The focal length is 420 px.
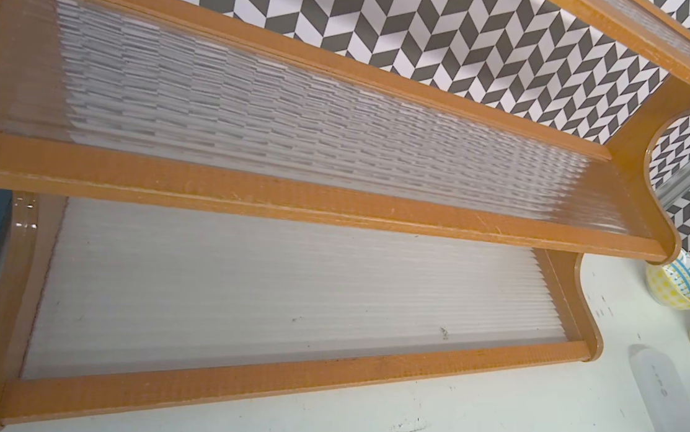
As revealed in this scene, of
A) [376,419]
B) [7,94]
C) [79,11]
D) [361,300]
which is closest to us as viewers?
[7,94]

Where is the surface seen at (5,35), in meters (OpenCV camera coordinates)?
(-0.135, -0.070, 0.220)

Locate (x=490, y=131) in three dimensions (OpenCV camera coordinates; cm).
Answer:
(13.2, -7.1, 35.6)

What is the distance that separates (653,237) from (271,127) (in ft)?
1.21

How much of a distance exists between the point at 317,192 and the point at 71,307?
19.2 centimetres

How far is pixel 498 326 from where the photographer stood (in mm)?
427

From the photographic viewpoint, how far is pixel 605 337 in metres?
0.48

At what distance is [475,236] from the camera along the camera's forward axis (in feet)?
0.89

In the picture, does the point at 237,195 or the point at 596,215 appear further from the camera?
the point at 596,215

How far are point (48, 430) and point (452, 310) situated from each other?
30.8cm

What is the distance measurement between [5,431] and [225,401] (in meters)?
0.11

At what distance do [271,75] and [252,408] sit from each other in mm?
219

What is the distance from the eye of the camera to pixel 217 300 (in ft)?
1.17

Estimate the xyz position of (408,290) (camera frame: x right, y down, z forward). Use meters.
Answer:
(0.067, 0.072, 0.418)

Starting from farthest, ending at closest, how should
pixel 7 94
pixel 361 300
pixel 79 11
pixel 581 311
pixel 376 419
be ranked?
pixel 581 311, pixel 361 300, pixel 376 419, pixel 79 11, pixel 7 94

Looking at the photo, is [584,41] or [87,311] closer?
[87,311]

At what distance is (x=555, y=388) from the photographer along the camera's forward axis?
1.355ft

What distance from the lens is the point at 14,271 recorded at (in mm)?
294

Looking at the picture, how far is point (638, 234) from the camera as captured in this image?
35.5 cm

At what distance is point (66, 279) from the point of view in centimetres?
33.5

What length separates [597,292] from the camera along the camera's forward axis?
528mm

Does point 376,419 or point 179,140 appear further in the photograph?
point 376,419

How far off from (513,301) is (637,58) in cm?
34.6
